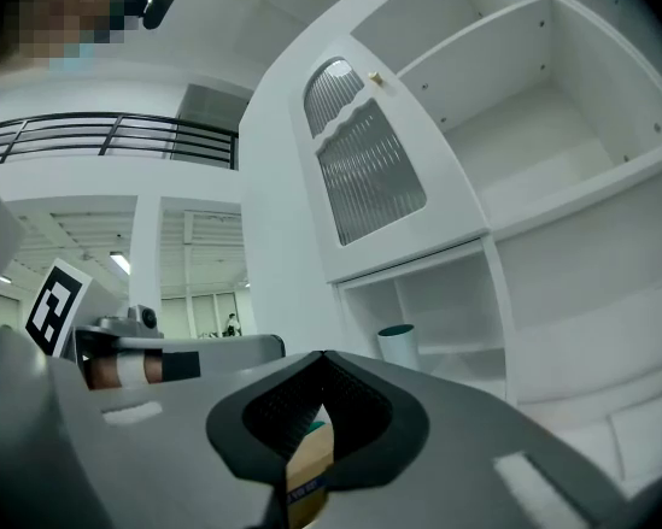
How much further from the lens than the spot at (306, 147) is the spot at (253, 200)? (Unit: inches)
39.4
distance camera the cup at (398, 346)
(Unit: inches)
12.5
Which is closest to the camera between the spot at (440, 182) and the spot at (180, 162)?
spot at (440, 182)
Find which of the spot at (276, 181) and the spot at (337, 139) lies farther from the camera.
spot at (276, 181)
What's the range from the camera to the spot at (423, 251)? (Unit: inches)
9.4
